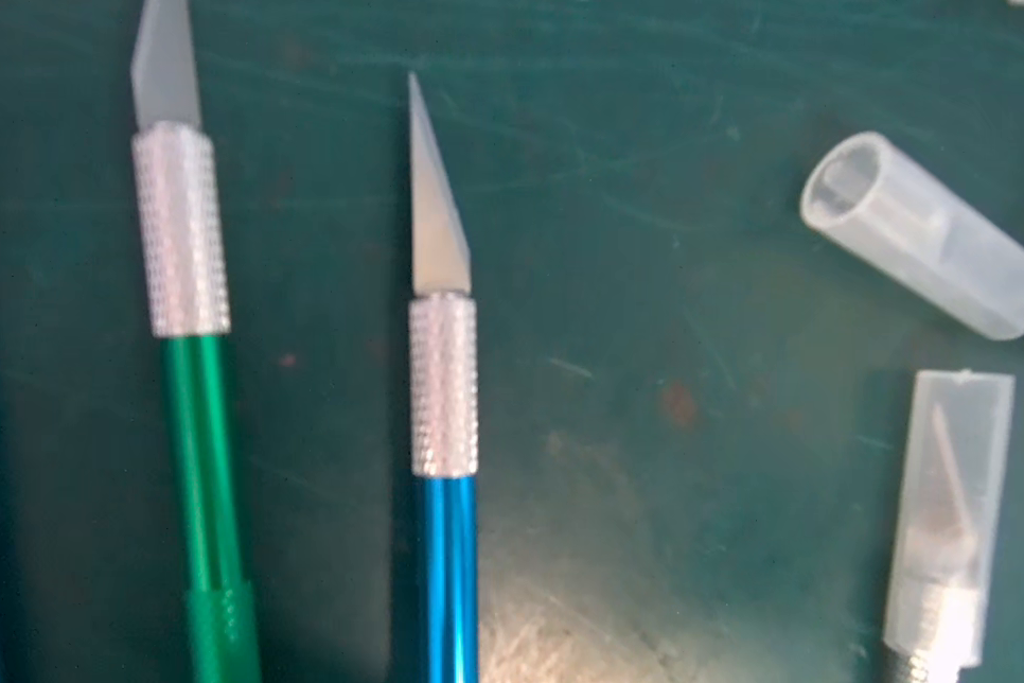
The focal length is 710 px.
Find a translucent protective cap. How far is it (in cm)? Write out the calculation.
Pixel: (956, 449)
Edge pixels: (929, 661), (966, 373)
Apparent span = √((966 − 929)² + (661 − 373)²) = 290 px
True span ≈ 4.1 cm
Distance from the camera = focal length × true span ÷ apparent span = 710 × 4.1 ÷ 290 = 10.0 cm
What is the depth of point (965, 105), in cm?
10.4
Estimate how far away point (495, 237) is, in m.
0.089
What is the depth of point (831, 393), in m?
0.104
